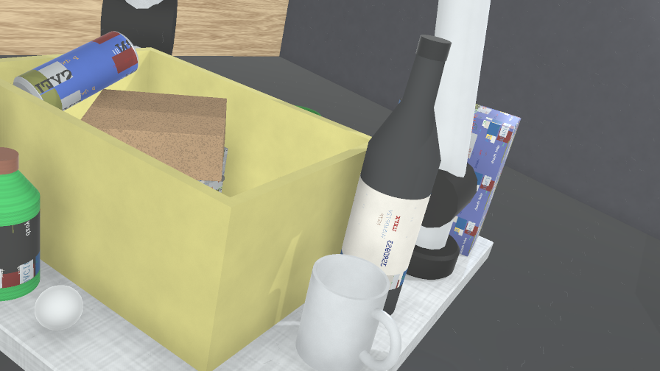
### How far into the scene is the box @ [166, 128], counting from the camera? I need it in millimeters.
596 mm

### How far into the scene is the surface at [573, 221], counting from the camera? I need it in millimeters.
2614 mm

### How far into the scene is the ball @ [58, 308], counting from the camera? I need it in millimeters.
504 mm

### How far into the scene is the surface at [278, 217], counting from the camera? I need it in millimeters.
511 mm

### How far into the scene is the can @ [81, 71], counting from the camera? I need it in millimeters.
638 mm

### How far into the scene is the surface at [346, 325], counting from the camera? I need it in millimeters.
520 mm

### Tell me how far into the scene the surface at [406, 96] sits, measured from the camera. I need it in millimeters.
559 mm

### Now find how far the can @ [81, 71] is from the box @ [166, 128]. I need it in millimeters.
132 mm

